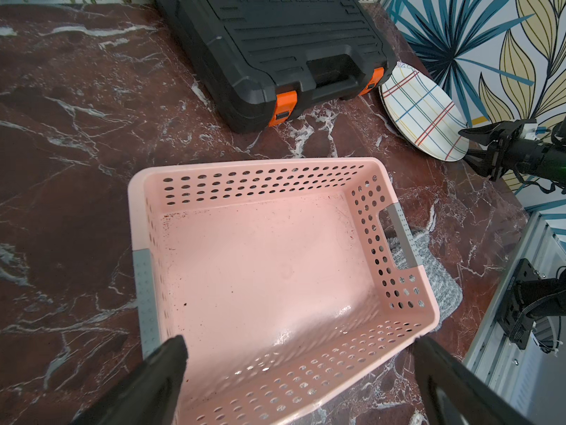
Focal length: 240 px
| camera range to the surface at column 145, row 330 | 0.175 m |
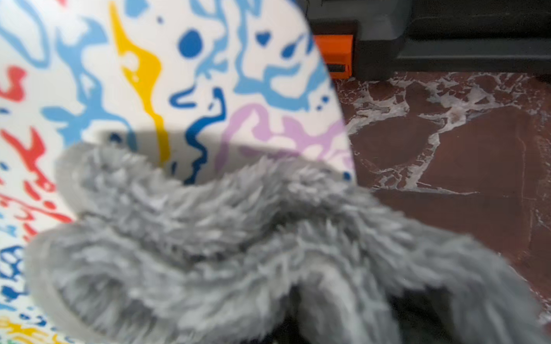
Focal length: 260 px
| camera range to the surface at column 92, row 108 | 0.067 m |
